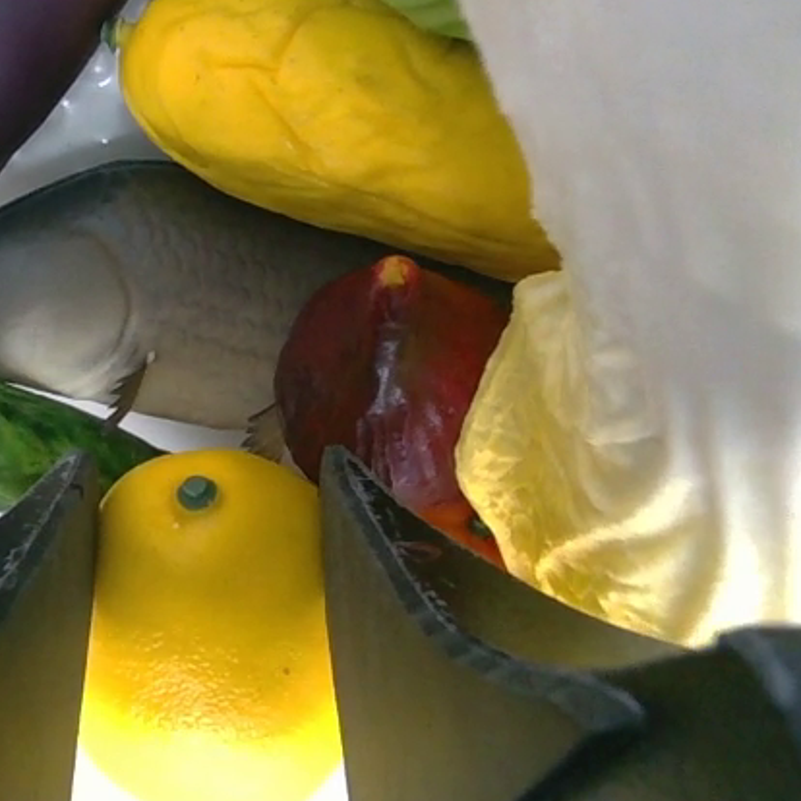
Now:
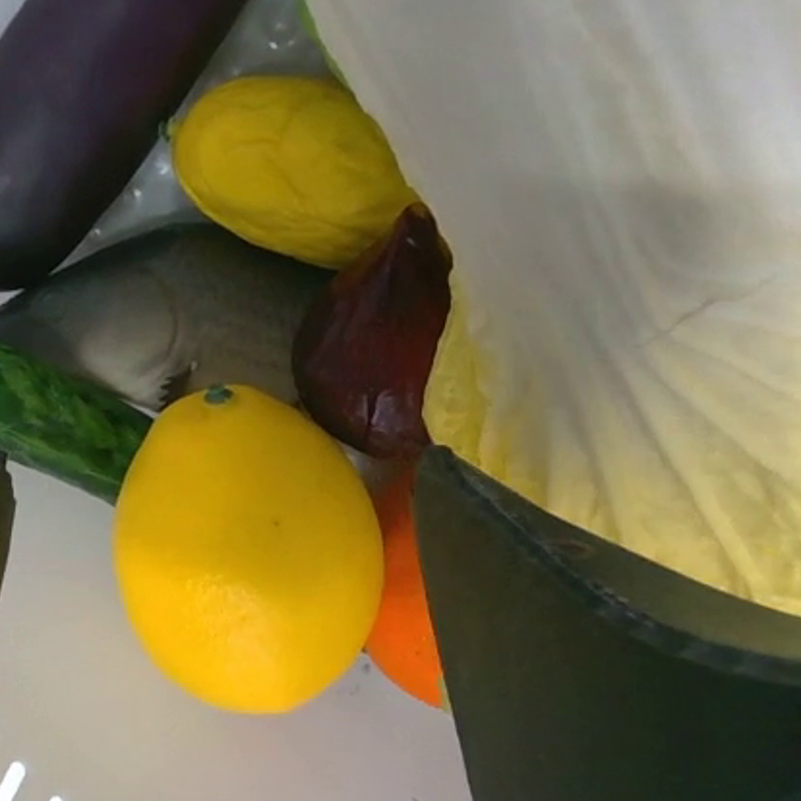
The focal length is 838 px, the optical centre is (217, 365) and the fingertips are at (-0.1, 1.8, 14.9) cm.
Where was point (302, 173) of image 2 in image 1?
[305, 114]
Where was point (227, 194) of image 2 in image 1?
[196, 133]
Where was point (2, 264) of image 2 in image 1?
out of view
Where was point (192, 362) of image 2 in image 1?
[150, 353]
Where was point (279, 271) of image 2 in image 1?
[262, 233]
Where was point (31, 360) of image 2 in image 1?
out of view
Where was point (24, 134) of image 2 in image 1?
out of view
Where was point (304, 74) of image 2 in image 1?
out of view
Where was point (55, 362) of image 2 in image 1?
out of view
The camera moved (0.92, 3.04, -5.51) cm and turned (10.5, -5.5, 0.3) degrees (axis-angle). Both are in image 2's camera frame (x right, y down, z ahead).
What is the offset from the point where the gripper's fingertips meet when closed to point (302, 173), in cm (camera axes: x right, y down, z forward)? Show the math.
In image 1: (305, 114)
Lens distortion: small
With the camera's turn undone = (305, 114) rotated by (-10.5, 5.5, -0.3) degrees = (382, 271)
Shift in y = 271 - 173 = 98 px
Pixels from centre = 271 - 365 = -94 px
Depth = (focal length × move down - pixels from centre × move ahead) / shift = (838 × 3.04 - (-94) × (-5.51)) / 98 = (2547.52 - 517.94) / 98 = 2029.58 / 98 = 20.7 cm
Right of the camera = (x - centre x) × depth / focal length = (302 - 217) × 20.7 / 838 = 2.1 cm
Down from the camera = (y - centre y) × depth / focal length = (173 - 365) × 20.7 / 838 = -4.7 cm
Offset = (right, down, depth) - fingertips = (2.1, -4.7, 20.7) - (-0.1, 1.8, 14.9) = (2.2, -6.5, 5.8) cm
Between the fingers? no
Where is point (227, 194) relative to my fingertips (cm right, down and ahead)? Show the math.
In image 1: (196, 133)
Lens distortion: small
With the camera's turn undone = (196, 133) rotated by (-10.5, 5.5, -0.3) degrees = (275, 292)
Shift in y = 292 - 194 = 98 px
Pixels from centre = 292 - 365 = -73 px
Depth = (focal length × move down - pixels from centre × move ahead) / shift = (838 × 3.04 - (-73) × (-5.51)) / 98 = (2547.52 - 402.23) / 98 = 2145.29 / 98 = 21.9 cm
Right of the camera = (x - centre x) × depth / focal length = (227 - 217) × 21.9 / 838 = 0.3 cm
Down from the camera = (y - centre y) × depth / focal length = (194 - 365) × 21.9 / 838 = -4.5 cm
Offset = (right, down, depth) - fingertips = (0.3, -4.5, 21.9) - (-0.1, 1.8, 14.9) = (0.4, -6.3, 7.0) cm
Between the fingers? no
